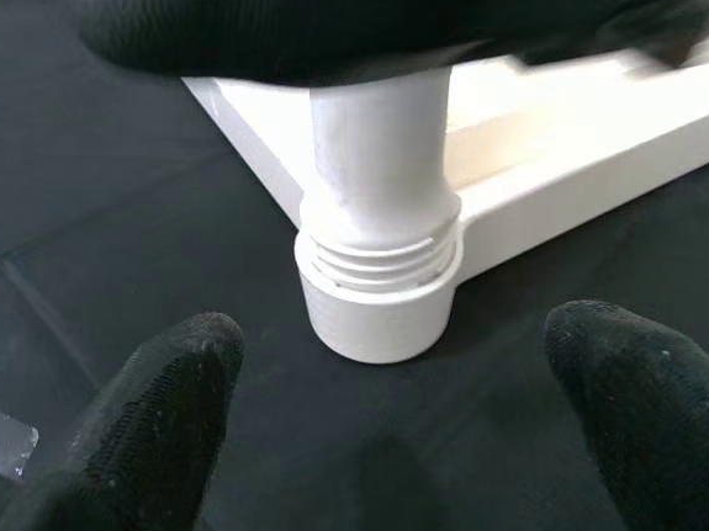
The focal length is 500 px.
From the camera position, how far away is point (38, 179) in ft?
0.865

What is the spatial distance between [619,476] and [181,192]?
22.6 centimetres

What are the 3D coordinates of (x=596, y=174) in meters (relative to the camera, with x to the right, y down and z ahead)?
(0.100, -0.038, 0.211)

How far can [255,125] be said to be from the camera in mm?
234

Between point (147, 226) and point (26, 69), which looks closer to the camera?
point (147, 226)

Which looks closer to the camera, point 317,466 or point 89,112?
point 317,466

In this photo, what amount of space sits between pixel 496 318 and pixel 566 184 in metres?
0.062

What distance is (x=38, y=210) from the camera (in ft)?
0.800

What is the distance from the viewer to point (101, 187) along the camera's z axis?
257 millimetres

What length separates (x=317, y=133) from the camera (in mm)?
130

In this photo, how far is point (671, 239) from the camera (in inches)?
8.92

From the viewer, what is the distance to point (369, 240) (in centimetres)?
14.0

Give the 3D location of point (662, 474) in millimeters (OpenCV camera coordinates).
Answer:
(42, 29, 70)

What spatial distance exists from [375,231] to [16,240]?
178 millimetres

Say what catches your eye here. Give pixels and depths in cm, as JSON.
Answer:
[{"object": "socket", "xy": [377, 307], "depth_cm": 15.4}]

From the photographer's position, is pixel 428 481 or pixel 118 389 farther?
pixel 428 481

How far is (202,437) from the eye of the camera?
3.18 inches

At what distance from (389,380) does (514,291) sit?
6.6 cm
